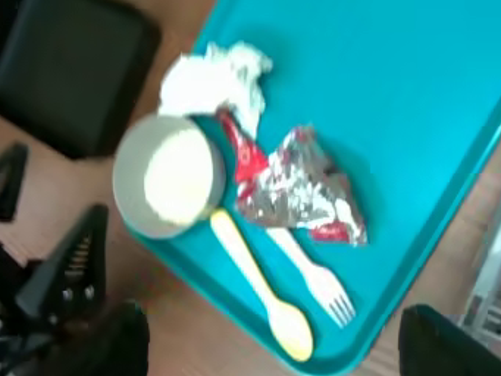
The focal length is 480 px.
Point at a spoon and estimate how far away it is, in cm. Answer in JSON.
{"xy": [263, 288], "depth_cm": 44.3}
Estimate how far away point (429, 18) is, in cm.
41.8
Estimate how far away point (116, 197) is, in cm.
48.5
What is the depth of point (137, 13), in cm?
55.3
